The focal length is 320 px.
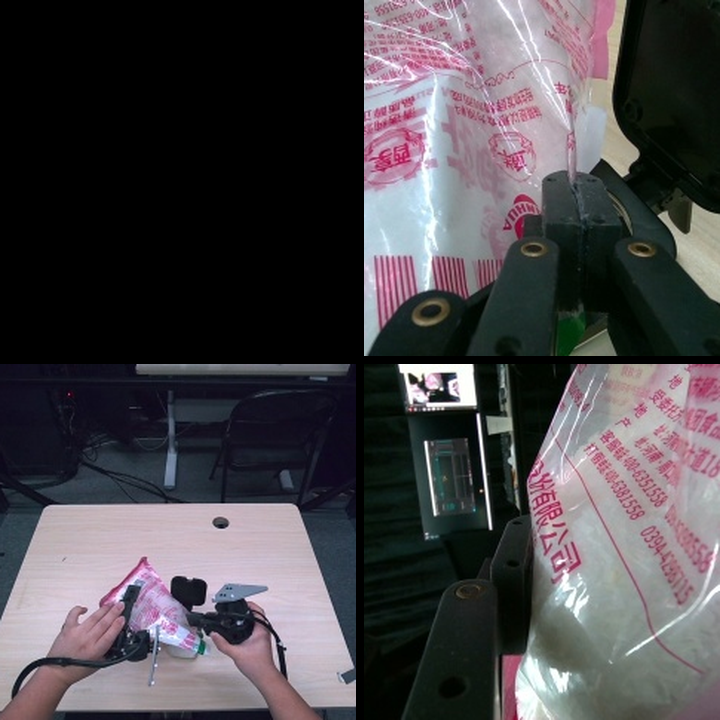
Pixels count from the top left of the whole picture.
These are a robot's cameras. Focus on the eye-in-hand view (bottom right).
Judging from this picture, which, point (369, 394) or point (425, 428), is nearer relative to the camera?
point (425, 428)

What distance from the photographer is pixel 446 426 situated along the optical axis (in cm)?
193.3

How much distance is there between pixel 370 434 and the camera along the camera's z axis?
2531mm

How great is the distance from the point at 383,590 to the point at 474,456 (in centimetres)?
159.5

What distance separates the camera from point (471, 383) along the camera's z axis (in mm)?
1878

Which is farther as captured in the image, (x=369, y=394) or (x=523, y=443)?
(x=369, y=394)

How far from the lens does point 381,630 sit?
9.658 ft

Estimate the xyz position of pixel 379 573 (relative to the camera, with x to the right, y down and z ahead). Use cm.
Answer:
(-136.8, 27.0, 282.1)

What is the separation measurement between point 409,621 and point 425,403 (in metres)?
1.89

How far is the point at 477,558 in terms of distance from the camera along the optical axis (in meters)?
2.13

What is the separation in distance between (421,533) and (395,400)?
3.382 ft

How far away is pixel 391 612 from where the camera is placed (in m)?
2.91

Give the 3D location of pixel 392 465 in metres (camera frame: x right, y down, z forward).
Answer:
(-1.156, -0.597, 2.591)

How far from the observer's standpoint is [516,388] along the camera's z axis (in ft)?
4.32

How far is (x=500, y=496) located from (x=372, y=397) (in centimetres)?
135.1

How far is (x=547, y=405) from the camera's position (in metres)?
2.24

